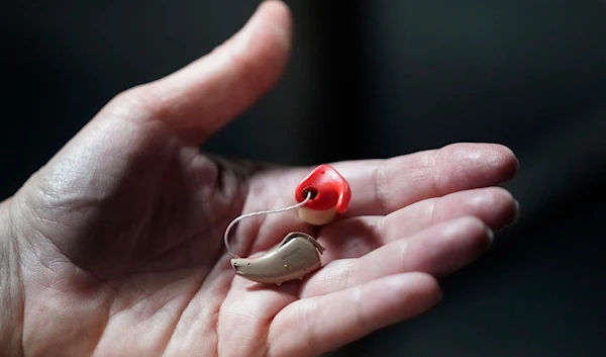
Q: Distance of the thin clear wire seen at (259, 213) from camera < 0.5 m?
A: yes
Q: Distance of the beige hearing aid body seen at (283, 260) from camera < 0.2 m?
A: no
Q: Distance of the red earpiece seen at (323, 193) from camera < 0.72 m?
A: yes
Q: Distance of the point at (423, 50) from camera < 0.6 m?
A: yes
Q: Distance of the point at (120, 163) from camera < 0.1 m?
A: no
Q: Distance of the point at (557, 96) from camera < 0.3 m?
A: no
